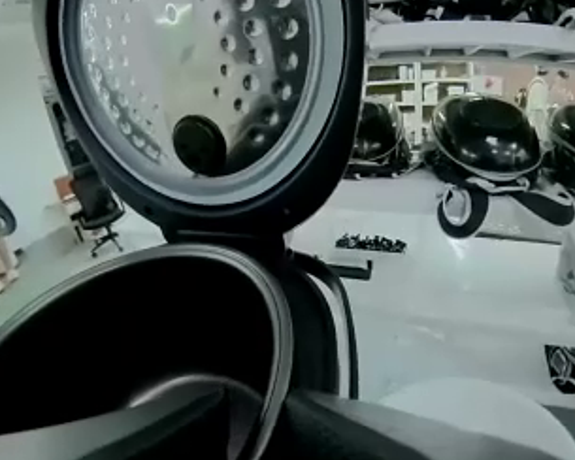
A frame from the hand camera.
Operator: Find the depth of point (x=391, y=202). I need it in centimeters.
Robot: 84.3 centimeters
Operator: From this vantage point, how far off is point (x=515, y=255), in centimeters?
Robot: 112.4 centimeters
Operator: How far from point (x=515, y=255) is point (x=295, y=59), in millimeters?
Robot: 1429 millimeters
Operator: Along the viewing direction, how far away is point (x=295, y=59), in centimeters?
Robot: 15.0 centimeters
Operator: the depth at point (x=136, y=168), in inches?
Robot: 9.2 inches
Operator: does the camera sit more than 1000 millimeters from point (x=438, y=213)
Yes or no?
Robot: no
